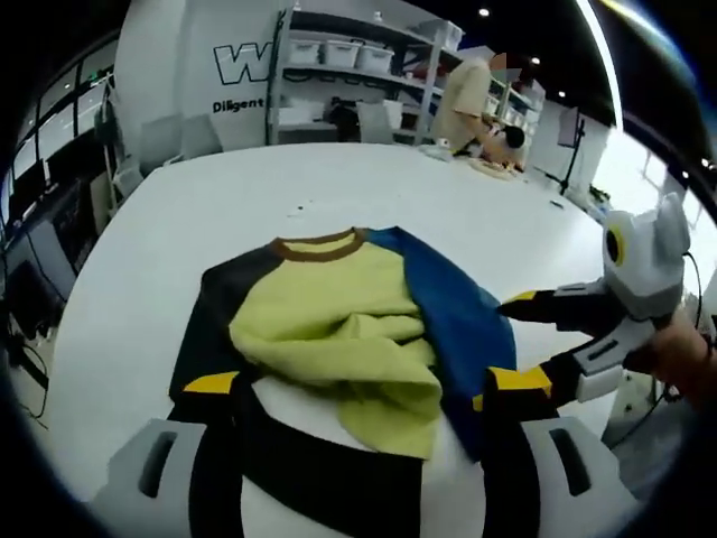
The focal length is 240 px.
- camera-nearest of the white table at (224,201) and the person at (477,101): The white table.
- the blue sleeve at (454,319) vs point (512,183) closest: The blue sleeve at (454,319).
- depth at the sweatshirt at (336,315): 22.0 centimetres.
- point (364,398) camera range: 17.5 centimetres.
- estimated 3D distance, the blue sleeve at (454,319) to the white table at (224,201): 45.7 centimetres.
